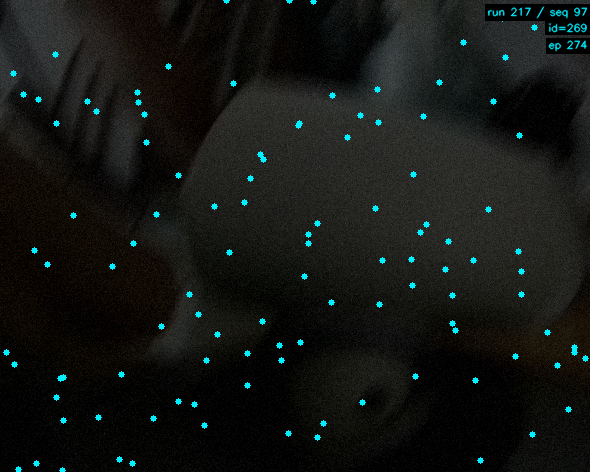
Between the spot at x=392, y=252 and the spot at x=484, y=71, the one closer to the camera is the spot at x=392, y=252.
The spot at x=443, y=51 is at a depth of 1.5 meters.
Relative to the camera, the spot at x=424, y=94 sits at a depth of 1.3 meters.
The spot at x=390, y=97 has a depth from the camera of 1.4 meters.
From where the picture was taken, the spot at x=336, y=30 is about 1.3 meters away.
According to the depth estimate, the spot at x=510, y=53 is 0.8 meters from the camera.
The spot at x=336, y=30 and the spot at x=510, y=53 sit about 1.4 meters from each other.
